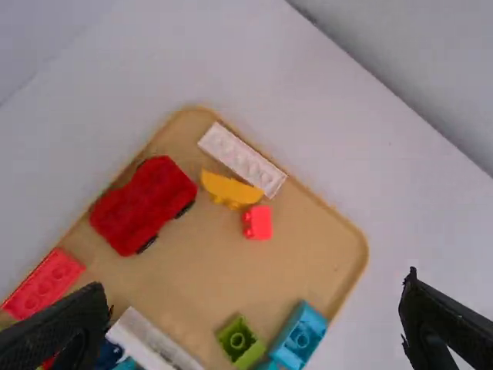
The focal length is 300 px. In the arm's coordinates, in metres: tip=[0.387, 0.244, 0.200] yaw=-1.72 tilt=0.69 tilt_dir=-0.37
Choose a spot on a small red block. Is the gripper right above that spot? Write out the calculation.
Small red block: pixel (45, 285)
Spot straight below the gripper: (216, 267)
Error right in the image ~ -0.157 m
Error up in the image ~ -0.013 m
Image right, in the arm's axes = (cos(yaw), sin(yaw)) = (cos(-1.72), sin(-1.72)) = (-0.149, -0.989)
Image up, in the arm's axes = (-sin(yaw), cos(yaw)) = (0.989, -0.149)
Move = error right * image right + error up * image up = -0.157 * (-0.149, -0.989) + (-0.013) * (0.989, -0.149) = (0.011, 0.157) m
New position = tip + move = (0.387, 0.244) + (0.011, 0.157) = (0.398, 0.401) m
Distance to move = sqrt(0.011**2 + 0.157**2) = 0.157 m
Lined up (within 0.02 m)? 0.157 >= 0.02, so no
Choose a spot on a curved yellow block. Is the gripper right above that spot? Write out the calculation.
Curved yellow block: pixel (226, 190)
Spot straight below the gripper: (216, 267)
Error right in the image ~ 0.007 m
Error up in the image ~ 0.075 m
Image right, in the arm's axes = (cos(yaw), sin(yaw)) = (cos(-1.72), sin(-1.72)) = (-0.149, -0.989)
Image up, in the arm's axes = (-sin(yaw), cos(yaw)) = (0.989, -0.149)
Move = error right * image right + error up * image up = 0.007 * (-0.149, -0.989) + 0.075 * (0.989, -0.149) = (0.073, -0.018) m
New position = tip + move = (0.387, 0.244) + (0.073, -0.018) = (0.460, 0.226) m
Distance to move = sqrt(0.073**2 + (-0.018)**2) = 0.075 m
Lined up (within 0.02 m)? 0.075 >= 0.02, so no
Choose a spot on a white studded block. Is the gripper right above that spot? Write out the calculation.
White studded block: pixel (219, 142)
Spot straight below the gripper: (216, 267)
Error right in the image ~ 0.001 m
Error up in the image ~ 0.130 m
Image right, in the arm's axes = (cos(yaw), sin(yaw)) = (cos(-1.72), sin(-1.72)) = (-0.149, -0.989)
Image up, in the arm's axes = (-sin(yaw), cos(yaw)) = (0.989, -0.149)
Move = error right * image right + error up * image up = 0.001 * (-0.149, -0.989) + 0.130 * (0.989, -0.149) = (0.128, -0.020) m
New position = tip + move = (0.387, 0.244) + (0.128, -0.020) = (0.515, 0.224) m
Distance to move = sqrt(0.128**2 + (-0.020)**2) = 0.130 m
Lined up (within 0.02 m)? 0.130 >= 0.02, so no
